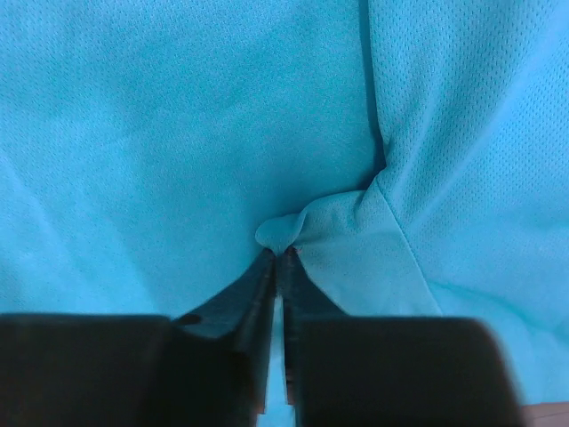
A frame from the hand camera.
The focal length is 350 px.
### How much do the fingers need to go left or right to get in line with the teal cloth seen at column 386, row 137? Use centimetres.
3.9 cm right.

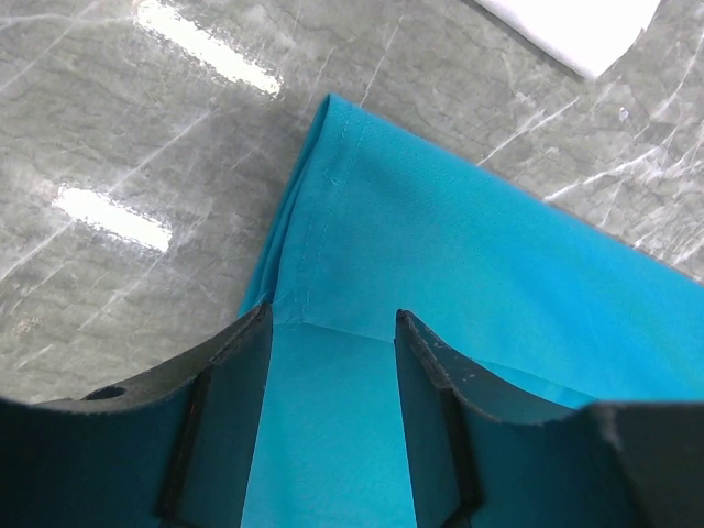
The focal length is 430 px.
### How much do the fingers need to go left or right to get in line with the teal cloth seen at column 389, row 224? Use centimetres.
2.5 cm right.

